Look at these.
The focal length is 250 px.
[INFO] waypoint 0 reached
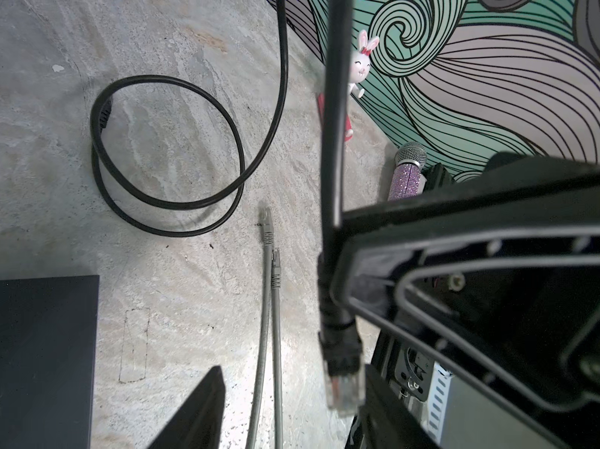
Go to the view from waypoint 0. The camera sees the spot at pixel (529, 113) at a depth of 42.7 cm.
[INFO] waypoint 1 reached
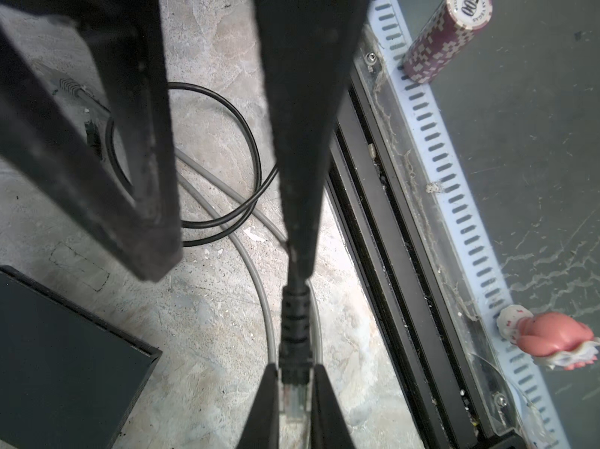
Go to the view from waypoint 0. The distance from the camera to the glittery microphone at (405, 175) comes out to 40.8 cm.
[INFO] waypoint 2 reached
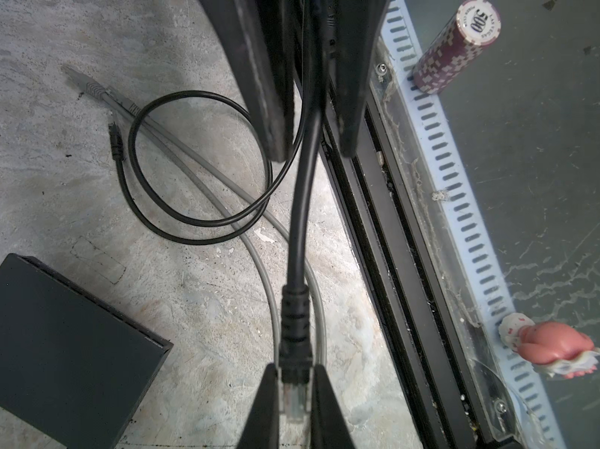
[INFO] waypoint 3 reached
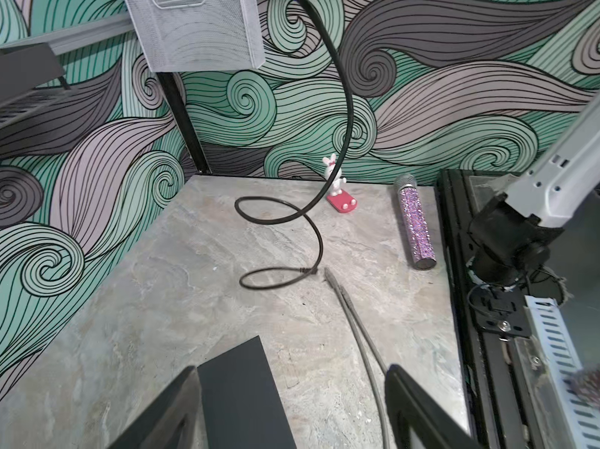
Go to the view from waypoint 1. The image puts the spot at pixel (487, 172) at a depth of 28.0 cm.
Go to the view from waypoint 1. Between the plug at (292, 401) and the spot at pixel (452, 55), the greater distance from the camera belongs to the spot at pixel (452, 55).
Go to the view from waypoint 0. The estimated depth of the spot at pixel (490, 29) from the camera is 38.2 cm.
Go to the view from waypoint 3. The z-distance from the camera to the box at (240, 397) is 34.4 cm.
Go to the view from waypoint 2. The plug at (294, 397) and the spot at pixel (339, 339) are 18.9 cm apart.
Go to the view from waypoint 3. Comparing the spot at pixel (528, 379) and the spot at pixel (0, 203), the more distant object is the spot at pixel (0, 203).
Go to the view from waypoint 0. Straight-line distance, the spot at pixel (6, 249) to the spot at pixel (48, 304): 6.1 cm.
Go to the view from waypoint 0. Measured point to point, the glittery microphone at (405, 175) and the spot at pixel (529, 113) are 22.6 cm apart.
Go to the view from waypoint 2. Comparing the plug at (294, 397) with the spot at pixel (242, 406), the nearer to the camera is the plug at (294, 397).
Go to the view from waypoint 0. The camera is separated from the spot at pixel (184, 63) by 30.5 cm.
